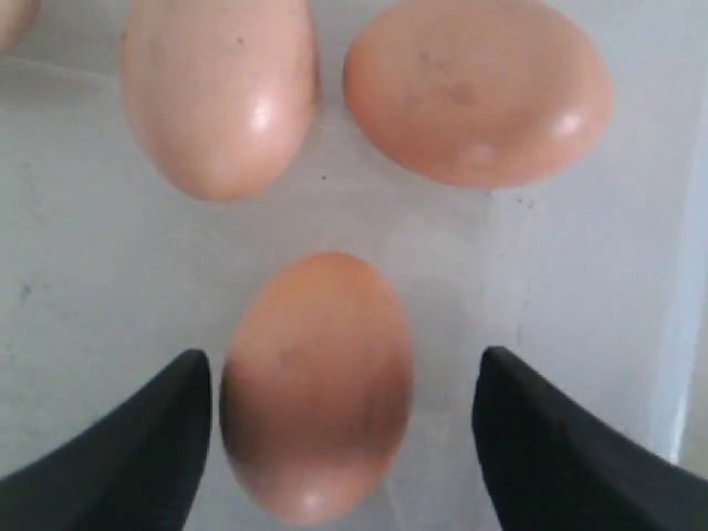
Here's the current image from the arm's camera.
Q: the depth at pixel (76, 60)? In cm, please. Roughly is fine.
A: It's roughly 15 centimetres from the lens.
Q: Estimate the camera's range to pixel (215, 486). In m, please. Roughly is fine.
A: Approximately 0.15 metres.
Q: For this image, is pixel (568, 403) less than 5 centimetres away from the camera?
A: No.
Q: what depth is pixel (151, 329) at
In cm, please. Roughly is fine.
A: Close to 15 centimetres.
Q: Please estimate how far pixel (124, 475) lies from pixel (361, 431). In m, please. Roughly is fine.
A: roughly 0.05 metres
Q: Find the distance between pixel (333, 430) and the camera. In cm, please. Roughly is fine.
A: Estimated at 10 centimetres.
